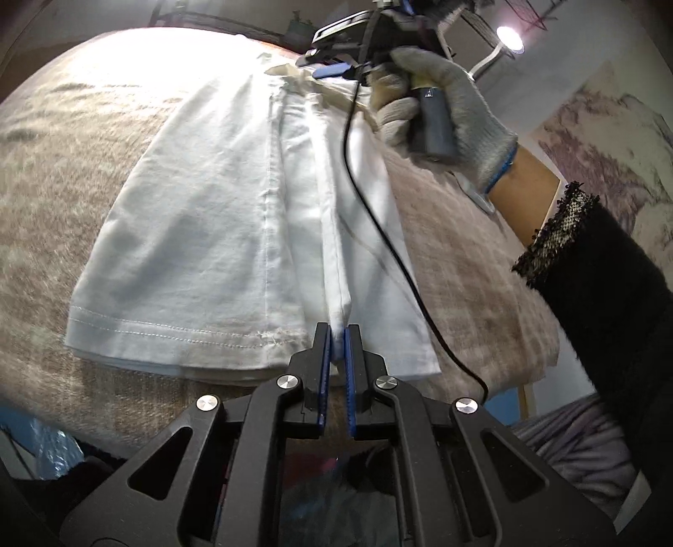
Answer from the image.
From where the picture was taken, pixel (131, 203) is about 11 cm away.
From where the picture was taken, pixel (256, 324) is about 12 cm away.
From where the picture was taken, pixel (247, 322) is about 12 cm away.
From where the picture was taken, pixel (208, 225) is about 13 cm away.
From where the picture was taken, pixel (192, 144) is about 15 cm away.
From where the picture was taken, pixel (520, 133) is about 100 cm away.
